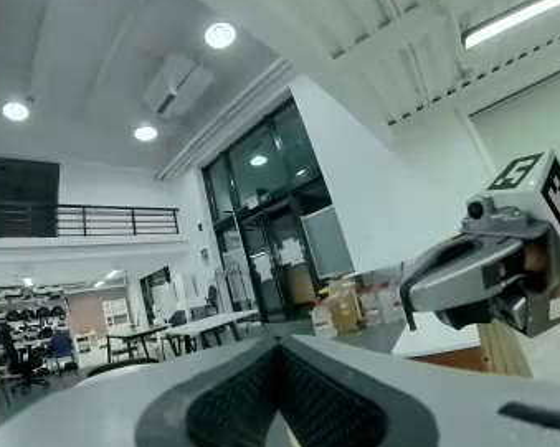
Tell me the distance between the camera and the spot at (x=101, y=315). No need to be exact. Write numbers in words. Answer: eight hundred thirteen centimetres
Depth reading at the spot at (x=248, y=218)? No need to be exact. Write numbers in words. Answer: five hundred eighty-seven centimetres
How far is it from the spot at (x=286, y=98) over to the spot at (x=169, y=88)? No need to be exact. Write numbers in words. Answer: two hundred forty-eight centimetres
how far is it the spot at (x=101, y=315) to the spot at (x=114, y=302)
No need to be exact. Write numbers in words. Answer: seventy-five centimetres
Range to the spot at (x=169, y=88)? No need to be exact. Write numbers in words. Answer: four hundred twenty-six centimetres
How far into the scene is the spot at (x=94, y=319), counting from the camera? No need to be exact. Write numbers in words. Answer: seven hundred ninety-one centimetres
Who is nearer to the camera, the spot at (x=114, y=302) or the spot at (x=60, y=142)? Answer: the spot at (x=60, y=142)
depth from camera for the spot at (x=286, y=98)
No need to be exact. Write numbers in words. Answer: five hundred eleven centimetres
